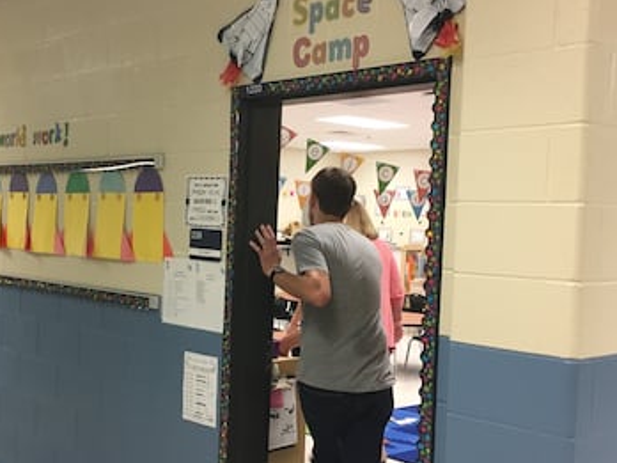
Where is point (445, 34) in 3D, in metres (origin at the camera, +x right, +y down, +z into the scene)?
(0.38, -0.54, 2.48)

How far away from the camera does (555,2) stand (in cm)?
221

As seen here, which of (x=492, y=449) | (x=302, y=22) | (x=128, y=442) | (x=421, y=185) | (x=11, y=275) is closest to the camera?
(x=492, y=449)

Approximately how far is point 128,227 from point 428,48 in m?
1.62

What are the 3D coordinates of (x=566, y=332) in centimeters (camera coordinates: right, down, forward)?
(62, 25, 218)

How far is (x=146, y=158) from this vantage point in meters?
3.50

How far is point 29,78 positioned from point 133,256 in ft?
3.98

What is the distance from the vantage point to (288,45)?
117 inches

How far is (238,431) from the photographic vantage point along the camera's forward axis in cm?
318

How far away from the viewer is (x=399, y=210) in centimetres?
1309

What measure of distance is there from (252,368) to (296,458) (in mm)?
616

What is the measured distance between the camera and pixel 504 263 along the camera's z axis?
7.48 ft

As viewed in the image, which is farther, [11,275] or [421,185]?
[421,185]

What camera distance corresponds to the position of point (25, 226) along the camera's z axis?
419 cm

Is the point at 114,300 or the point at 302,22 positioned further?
the point at 114,300

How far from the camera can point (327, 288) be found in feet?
10.2

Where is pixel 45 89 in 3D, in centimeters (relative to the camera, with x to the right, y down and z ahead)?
(-125, -67, 408)

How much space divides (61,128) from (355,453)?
2.01m

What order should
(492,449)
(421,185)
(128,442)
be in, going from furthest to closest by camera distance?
1. (421,185)
2. (128,442)
3. (492,449)

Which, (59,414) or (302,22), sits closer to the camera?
(302,22)

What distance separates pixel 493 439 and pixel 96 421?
2029 mm

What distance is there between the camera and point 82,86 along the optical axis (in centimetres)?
387

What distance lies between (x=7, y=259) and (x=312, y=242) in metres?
1.93
